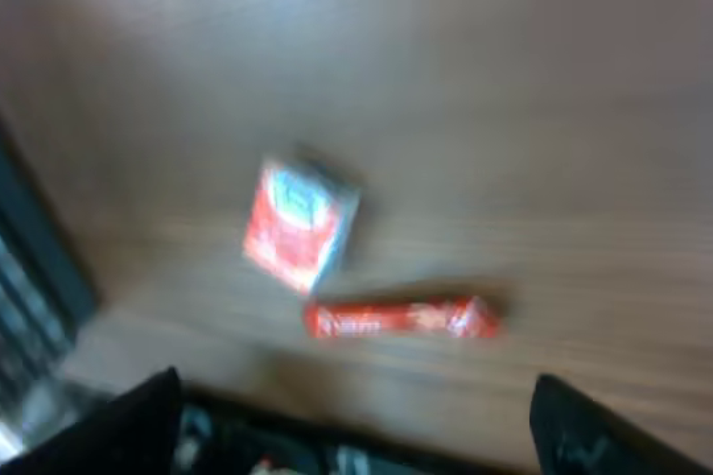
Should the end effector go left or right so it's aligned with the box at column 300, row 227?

left

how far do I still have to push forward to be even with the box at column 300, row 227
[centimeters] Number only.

16.1

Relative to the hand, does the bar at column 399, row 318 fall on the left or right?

right

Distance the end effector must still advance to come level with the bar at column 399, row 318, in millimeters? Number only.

154

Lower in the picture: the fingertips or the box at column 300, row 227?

the fingertips

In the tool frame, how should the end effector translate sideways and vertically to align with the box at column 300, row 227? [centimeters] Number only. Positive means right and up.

-3.4, -3.0

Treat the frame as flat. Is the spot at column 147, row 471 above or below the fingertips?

below

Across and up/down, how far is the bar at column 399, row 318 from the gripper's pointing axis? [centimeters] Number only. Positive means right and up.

2.6, -9.0

